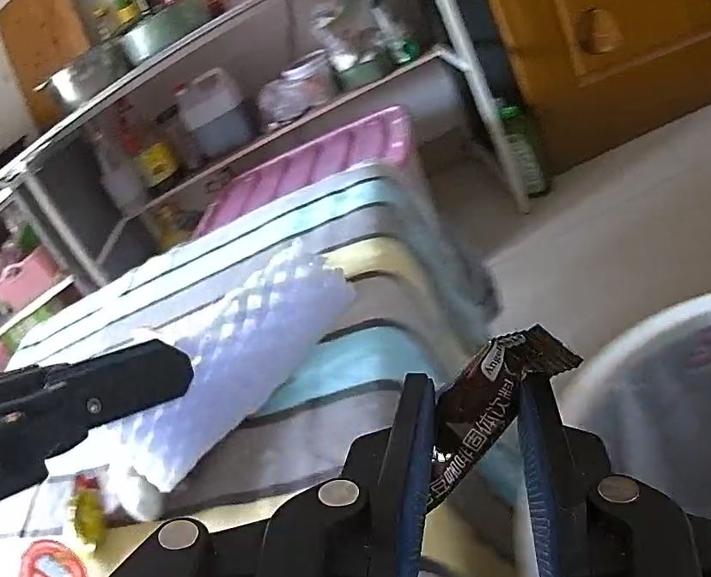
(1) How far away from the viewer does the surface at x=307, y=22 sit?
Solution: approx. 133 centimetres
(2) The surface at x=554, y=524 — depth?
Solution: approx. 7 centimetres
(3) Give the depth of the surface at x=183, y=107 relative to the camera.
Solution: approx. 128 centimetres
